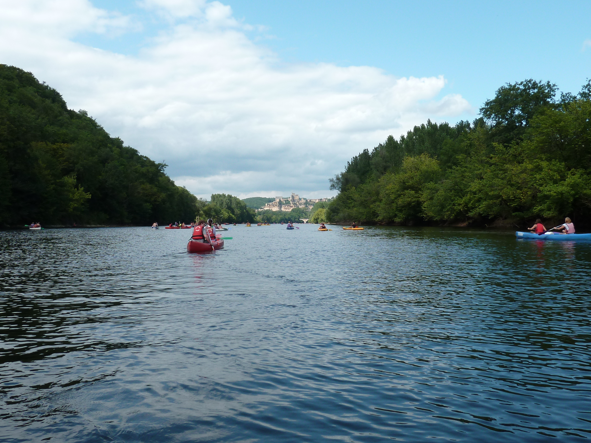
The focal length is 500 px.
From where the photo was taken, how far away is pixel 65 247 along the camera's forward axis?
133 ft

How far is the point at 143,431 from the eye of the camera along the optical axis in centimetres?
632

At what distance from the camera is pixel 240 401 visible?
736cm

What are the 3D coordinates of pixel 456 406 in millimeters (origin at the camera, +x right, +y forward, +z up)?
(2262, 7107, -2602)

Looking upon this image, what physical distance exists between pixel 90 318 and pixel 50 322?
98cm

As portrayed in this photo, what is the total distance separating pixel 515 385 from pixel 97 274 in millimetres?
19892

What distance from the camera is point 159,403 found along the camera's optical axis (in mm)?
7282

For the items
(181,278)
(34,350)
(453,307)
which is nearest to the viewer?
(34,350)

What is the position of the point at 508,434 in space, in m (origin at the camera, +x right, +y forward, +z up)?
(2.60, 6.17, -2.60)

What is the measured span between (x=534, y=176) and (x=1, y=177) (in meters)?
75.1

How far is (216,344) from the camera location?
10579mm

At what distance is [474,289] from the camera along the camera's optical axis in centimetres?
1800

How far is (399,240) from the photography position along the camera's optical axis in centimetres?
5081

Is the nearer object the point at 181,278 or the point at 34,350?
the point at 34,350

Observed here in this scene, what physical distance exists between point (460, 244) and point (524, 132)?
43.9m

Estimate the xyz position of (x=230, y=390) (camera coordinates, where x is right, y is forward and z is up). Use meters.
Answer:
(-1.01, 7.85, -2.62)

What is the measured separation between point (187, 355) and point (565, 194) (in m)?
59.4

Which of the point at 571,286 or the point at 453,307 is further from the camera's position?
the point at 571,286

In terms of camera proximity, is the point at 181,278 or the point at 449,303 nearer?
the point at 449,303

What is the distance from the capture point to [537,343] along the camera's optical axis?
34.8 feet

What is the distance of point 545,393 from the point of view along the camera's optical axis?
766cm

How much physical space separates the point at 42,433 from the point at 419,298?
12.4 meters

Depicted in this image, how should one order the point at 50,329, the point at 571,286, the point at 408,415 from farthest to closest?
the point at 571,286 > the point at 50,329 > the point at 408,415
